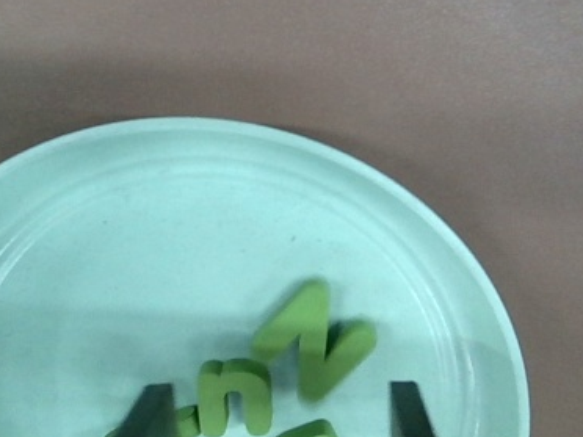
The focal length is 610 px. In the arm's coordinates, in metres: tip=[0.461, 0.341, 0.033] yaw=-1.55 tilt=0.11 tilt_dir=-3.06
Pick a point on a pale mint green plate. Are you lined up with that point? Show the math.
Pale mint green plate: at (121, 256)
Where the gripper would land: (286, 351)
Gap right in the image ≈ -0.051 m
Gap up in the image ≈ 0.032 m
Image right, in the arm's axes = (cos(yaw), sin(yaw)) = (cos(-1.55), sin(-1.55)) = (0.021, -1.000)
Image up, in the arm's axes = (-sin(yaw), cos(yaw)) = (1.000, 0.021)
Move = gap right × image right + gap up × image up = -0.051 × (0.021, -1.000) + 0.032 × (1.000, 0.021) = (0.031, 0.052) m
New position = tip + move = (0.461, 0.341) + (0.031, 0.052) = (0.492, 0.393) m
Distance to move = √(0.031² + 0.052²) = 0.061 m
Lined up (within 0.02 m)? 0.061 ≥ 0.02, so no
